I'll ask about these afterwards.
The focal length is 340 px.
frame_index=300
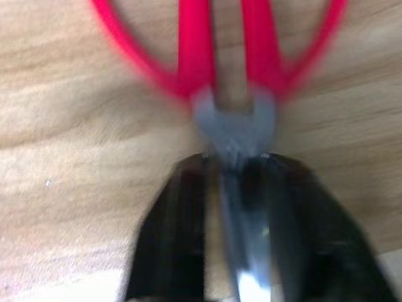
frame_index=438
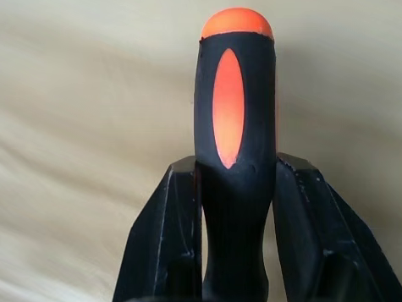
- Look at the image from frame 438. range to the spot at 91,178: 15.7 cm
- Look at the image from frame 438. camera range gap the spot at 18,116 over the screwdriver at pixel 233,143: 7.6 cm
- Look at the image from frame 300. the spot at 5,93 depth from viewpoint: 11.1 cm
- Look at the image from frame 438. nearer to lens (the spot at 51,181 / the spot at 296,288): the spot at 296,288
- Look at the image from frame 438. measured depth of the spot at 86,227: 15.1 cm
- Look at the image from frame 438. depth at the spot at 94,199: 15.5 cm
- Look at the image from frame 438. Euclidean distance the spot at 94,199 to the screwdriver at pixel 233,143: 8.9 cm
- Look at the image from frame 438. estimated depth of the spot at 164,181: 8.6 cm
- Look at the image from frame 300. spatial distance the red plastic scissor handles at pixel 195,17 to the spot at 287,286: 8.5 cm
